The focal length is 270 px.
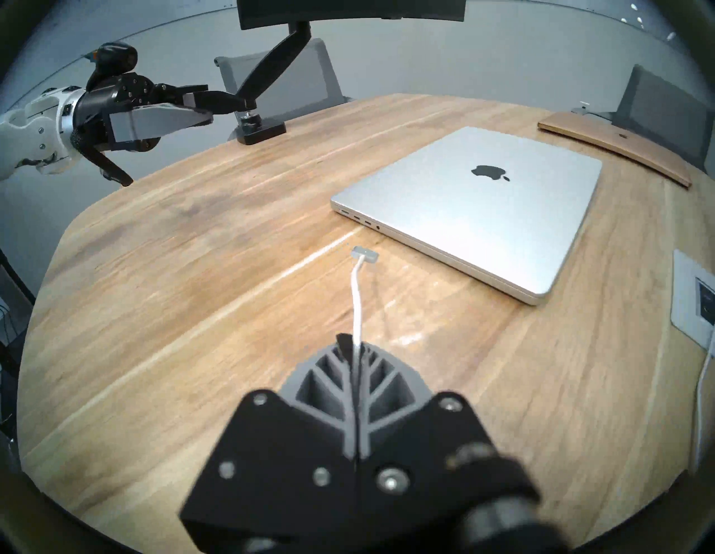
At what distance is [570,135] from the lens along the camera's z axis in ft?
1.36

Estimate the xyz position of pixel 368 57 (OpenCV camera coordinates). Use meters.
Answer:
(0.118, -1.683, 1.954)

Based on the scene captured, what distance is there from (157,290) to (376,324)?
0.683 ft

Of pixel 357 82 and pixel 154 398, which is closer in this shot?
pixel 154 398

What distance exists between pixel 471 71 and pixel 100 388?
2.74 metres

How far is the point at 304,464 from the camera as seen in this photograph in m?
0.06

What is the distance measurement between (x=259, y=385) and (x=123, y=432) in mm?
98

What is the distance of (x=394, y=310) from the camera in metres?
0.19

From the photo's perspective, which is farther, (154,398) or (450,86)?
(450,86)

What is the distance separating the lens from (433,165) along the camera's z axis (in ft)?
1.07

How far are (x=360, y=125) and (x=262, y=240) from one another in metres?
0.40

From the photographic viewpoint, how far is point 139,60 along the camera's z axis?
110.4cm

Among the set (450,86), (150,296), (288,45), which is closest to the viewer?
(150,296)

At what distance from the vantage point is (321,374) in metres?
0.09

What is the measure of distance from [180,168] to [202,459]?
0.55 m

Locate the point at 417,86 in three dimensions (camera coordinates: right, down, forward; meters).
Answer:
(0.590, -1.715, 2.343)

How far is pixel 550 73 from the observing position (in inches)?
62.42

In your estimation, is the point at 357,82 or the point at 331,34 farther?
the point at 357,82

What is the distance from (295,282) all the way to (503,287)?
160 millimetres

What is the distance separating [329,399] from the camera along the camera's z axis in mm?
79

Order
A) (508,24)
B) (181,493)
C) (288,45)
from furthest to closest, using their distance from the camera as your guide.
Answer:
(508,24), (288,45), (181,493)

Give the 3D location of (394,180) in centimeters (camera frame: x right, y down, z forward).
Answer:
(4.7, -10.5, 30.9)

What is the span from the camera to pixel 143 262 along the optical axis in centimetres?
27.5
